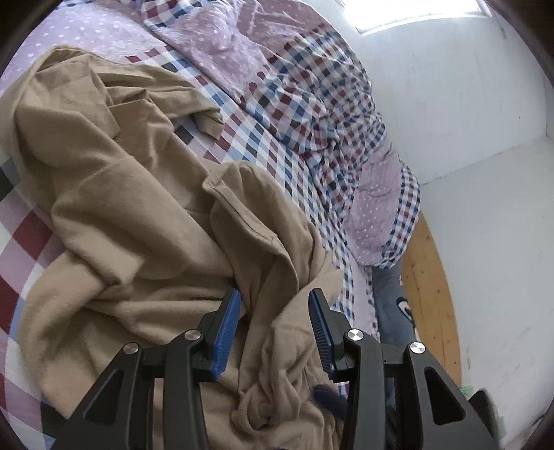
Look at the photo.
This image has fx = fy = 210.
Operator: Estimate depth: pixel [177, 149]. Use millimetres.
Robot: 165 mm
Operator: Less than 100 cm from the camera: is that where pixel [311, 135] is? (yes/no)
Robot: Yes
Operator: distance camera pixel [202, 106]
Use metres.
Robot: 0.211 m
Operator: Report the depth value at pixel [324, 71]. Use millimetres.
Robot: 474 mm
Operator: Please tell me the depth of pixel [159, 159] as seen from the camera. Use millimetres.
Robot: 157 mm
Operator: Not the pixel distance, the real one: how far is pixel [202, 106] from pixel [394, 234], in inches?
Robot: 30.8 in
